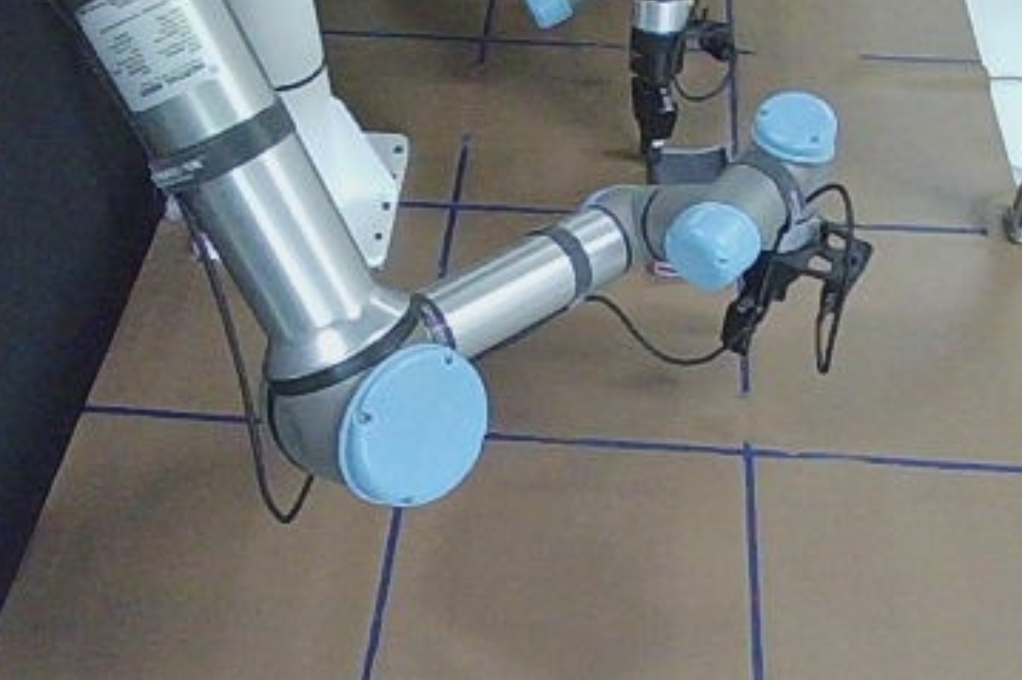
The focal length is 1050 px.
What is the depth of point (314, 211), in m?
0.673
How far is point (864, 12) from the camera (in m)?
1.766
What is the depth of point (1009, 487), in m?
1.212
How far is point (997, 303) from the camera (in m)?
1.377
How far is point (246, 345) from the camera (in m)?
1.329
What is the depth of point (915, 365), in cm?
131.4
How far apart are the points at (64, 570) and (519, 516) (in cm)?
49.8
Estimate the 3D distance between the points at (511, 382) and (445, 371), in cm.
57.7
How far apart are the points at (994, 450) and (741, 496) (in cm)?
31.0
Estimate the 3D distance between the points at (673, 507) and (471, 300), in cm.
39.0
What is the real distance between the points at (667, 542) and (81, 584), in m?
0.636
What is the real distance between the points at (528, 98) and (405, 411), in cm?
106.7
